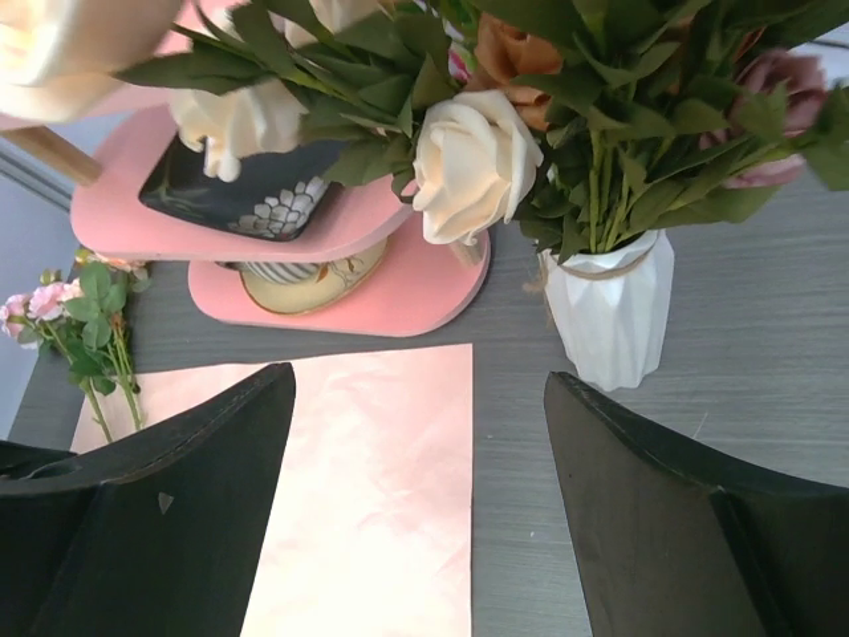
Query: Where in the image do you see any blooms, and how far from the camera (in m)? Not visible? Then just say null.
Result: <478, 159>, 0.16 metres
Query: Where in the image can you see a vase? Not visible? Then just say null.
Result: <612, 308>
